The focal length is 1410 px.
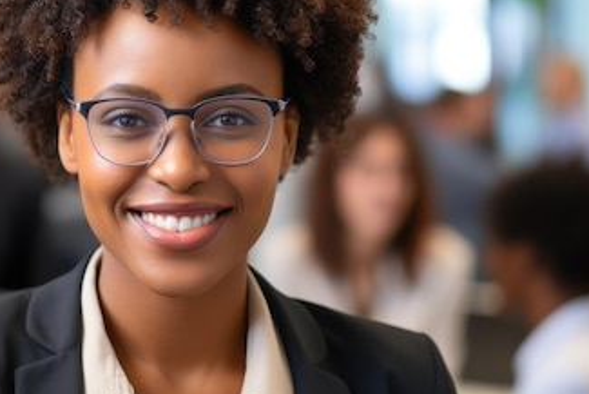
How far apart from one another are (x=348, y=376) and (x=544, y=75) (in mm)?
8628

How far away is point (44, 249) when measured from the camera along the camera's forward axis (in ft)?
10.4

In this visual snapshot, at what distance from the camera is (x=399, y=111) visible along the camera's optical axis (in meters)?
4.11

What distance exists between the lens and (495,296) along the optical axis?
4814 millimetres

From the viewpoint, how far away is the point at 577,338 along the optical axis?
2.46m

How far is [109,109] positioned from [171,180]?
0.09m

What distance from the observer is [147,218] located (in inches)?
48.2

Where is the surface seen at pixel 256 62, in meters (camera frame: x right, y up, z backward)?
(-0.03, 0.12, -1.24)

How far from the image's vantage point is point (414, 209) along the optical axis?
3.75 m

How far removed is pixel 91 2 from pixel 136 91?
0.31ft

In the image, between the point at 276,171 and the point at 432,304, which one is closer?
the point at 276,171

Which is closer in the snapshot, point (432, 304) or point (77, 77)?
point (77, 77)

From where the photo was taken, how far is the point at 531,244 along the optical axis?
265cm

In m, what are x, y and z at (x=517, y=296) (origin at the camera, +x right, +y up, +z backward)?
(0.42, -0.19, -2.67)

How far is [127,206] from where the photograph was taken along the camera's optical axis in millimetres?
1233

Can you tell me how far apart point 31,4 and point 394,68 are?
9532 mm

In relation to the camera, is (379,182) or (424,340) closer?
(424,340)

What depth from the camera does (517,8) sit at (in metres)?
10.2

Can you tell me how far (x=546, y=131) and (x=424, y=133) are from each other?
3612 mm

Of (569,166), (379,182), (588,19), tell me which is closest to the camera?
(569,166)

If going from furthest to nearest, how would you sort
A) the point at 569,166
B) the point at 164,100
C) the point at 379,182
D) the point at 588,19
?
1. the point at 588,19
2. the point at 379,182
3. the point at 569,166
4. the point at 164,100

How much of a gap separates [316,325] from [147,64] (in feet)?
1.10

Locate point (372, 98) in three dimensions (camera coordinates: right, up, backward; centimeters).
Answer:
(40, 51, -734)
